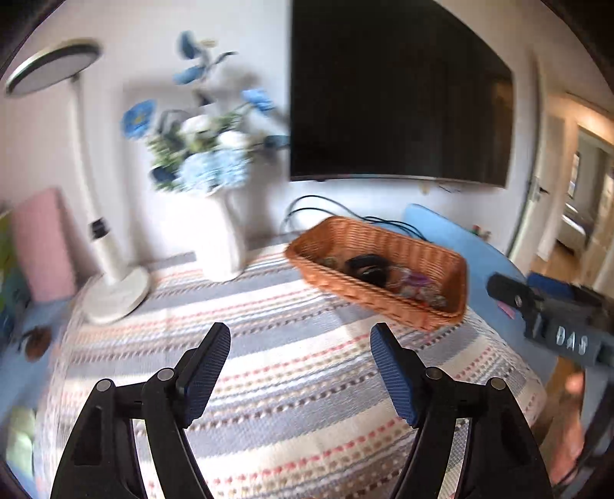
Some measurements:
The estimated depth of the spot at (x=99, y=227) from the camera is 12.4in.
Between the spot at (x=180, y=439) and the spot at (x=113, y=380), the one lying at greater depth is the spot at (x=113, y=380).
The camera sees the spot at (x=304, y=406) at a depth of 9.1in.
Comparing the spot at (x=369, y=64) and the spot at (x=283, y=119), the more distant object is the spot at (x=283, y=119).
